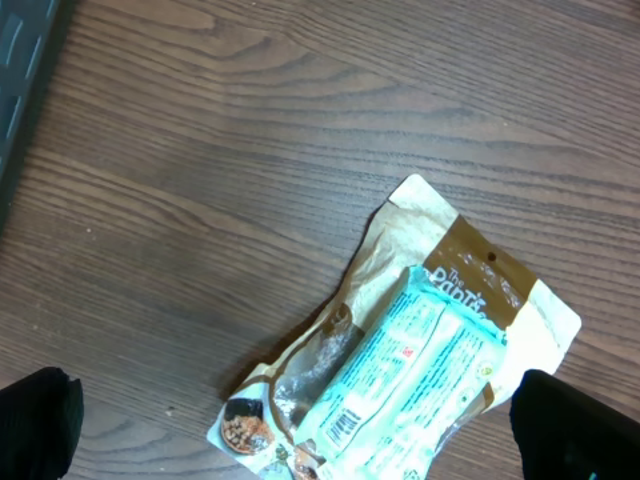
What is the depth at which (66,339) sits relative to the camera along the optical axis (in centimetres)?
28.7

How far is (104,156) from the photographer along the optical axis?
282 mm

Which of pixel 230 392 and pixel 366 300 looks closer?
pixel 366 300

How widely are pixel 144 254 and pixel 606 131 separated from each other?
1.088 feet

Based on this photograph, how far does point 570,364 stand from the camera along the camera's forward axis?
1.068 ft

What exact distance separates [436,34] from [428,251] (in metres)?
0.15

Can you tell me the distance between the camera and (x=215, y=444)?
0.997ft

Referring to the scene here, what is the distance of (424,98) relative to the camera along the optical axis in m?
0.30

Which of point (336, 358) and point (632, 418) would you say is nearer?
point (336, 358)

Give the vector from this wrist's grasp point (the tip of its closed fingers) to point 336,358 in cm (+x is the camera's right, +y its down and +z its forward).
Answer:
(1.9, 3.9, 17.4)

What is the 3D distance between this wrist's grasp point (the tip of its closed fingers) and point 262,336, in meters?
0.21

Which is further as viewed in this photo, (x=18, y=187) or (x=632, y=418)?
(x=632, y=418)

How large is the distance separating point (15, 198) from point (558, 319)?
378 mm

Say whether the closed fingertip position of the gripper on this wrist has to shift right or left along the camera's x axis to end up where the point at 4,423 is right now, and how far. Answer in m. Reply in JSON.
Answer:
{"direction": "left", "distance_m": 0.044}

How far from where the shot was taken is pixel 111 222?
0.935 feet

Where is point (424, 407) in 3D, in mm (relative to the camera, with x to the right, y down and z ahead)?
(60, 97, 255)

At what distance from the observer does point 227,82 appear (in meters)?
0.29

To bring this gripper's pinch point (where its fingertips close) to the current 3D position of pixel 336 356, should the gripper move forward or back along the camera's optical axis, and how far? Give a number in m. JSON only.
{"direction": "forward", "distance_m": 0.175}

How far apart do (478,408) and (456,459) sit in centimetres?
6.7

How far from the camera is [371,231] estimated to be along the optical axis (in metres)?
0.30

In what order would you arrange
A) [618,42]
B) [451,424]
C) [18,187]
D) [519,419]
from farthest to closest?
[618,42] → [18,187] → [451,424] → [519,419]

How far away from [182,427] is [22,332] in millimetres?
130

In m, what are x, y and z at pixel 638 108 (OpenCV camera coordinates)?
(0.220, -0.091, 0.319)

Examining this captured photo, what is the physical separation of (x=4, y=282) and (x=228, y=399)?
17.5 cm

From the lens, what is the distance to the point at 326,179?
0.30m

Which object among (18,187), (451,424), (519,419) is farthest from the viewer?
(18,187)

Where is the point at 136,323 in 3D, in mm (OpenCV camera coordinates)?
(-128, 58, 291)
